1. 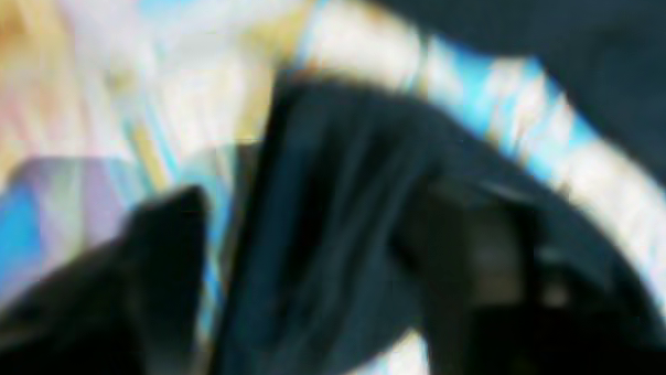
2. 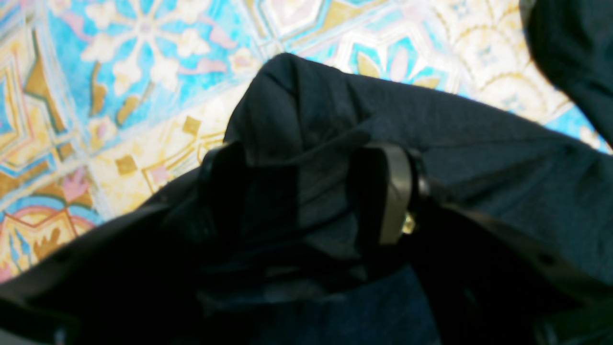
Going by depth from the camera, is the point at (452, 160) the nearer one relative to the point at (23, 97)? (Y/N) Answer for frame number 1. N.
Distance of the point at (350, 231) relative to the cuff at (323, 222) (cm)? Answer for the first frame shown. About 0.9 cm.
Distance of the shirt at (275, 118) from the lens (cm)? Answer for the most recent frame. About 10.7 cm.
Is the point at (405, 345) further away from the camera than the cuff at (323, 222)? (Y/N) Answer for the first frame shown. Y.
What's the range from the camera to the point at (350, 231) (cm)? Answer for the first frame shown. About 17.0 cm.
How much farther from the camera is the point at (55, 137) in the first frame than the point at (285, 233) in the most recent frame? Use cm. 2.9 cm.
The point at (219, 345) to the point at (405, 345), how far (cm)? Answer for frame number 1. About 6.7 cm.
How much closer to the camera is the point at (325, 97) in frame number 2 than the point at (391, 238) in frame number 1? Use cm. 6.6 cm.
